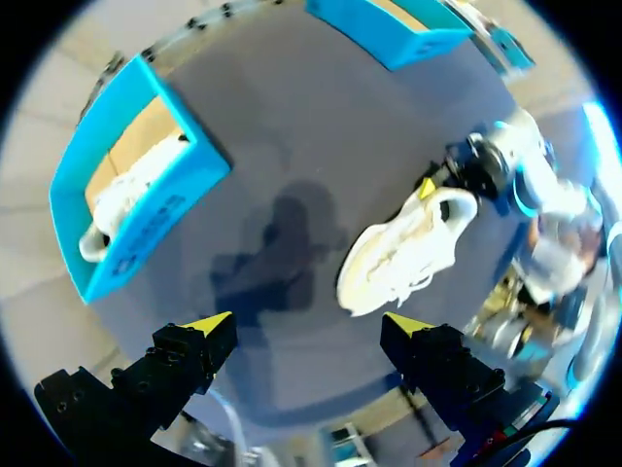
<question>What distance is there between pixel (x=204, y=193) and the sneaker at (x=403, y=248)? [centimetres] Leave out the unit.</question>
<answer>33.2</answer>
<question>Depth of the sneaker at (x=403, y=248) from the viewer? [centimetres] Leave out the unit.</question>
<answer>27.0</answer>
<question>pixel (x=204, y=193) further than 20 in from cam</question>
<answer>no</answer>
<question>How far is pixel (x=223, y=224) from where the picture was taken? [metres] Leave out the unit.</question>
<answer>0.332</answer>
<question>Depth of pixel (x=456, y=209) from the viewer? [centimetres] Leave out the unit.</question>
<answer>29.6</answer>
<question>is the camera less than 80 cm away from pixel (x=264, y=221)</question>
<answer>yes</answer>
